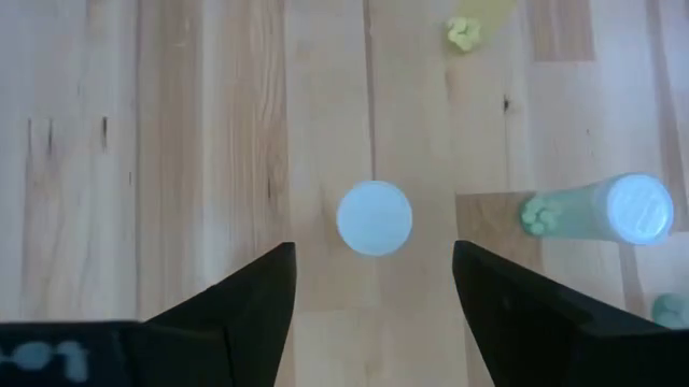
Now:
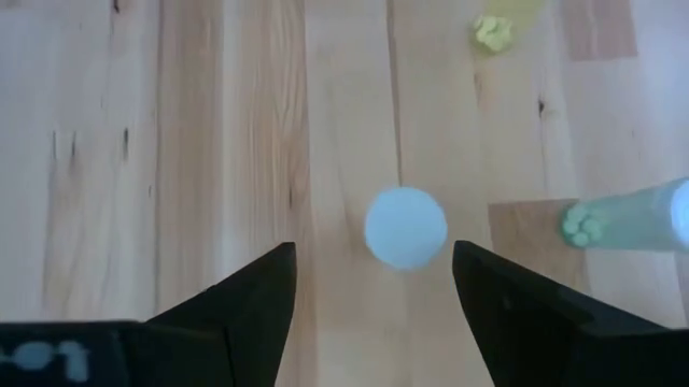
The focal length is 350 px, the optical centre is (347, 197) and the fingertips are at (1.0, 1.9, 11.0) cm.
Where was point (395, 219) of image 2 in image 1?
[366, 211]
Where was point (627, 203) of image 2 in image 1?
[575, 197]
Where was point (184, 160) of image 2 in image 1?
[164, 151]
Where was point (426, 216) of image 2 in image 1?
[395, 209]
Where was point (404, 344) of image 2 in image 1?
[376, 326]
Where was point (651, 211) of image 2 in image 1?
[593, 204]
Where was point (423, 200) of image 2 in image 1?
[392, 194]
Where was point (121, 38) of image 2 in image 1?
[98, 26]
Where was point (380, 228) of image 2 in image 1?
[353, 220]
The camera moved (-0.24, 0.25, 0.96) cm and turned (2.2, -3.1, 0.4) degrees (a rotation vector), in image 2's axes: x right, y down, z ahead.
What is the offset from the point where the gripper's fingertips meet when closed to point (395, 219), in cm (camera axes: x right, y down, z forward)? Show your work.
In image 1: (366, 211)
Lens distortion: small
Without the rotation = (366, 211) rotated by (-2.2, 3.1, -0.4) degrees = (385, 224)
Parallax in x = 385 - 395 = -10 px
Pixels from centre = 385 - 347 = 38 px
Depth = (focal length * move right - pixels from centre * move ahead) / parallax = (350 * (-0.24) - 38 * 0.96) / (-10) = (-84 - 36.48) / (-10) = -120.48 / (-10) = 12.0 cm
Right of the camera = (x - centre x) * depth / focal length = (395 - 347) * 12.0 / 350 = 1.6 cm
Down from the camera = (y - centre y) * depth / focal length = (219 - 197) * 12.0 / 350 = 0.8 cm
From the fingertips = (right, down, depth) - fingertips = (1.6, 0.8, 12.0) - (1.0, 1.9, 11.0) = (0.6, -1.1, 1.0) cm
Is that point where the fingertips would close? maybe
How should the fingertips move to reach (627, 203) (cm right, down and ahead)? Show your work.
In image 1: (575, 197)
Lens distortion: small
Without the rotation = (575, 197) rotated by (-2.2, 3.1, -0.4) degrees = (603, 209)
Parallax in x = 603 - 627 = -24 px
Pixels from centre = 603 - 347 = 256 px
Depth = (focal length * move right - pixels from centre * move ahead) / parallax = (350 * (-0.24) - 256 * 0.96) / (-24) = (-84 - 245.76) / (-24) = -329.76 / (-24) = 13.7 cm
Right of the camera: about 11.1 cm
Down from the camera: about 0.3 cm
From the fingertips = (right, down, depth) - fingertips = (11.1, 0.3, 13.7) - (1.0, 1.9, 11.0) = (10.1, -1.6, 2.7) cm
Is that point where the fingertips would close? no
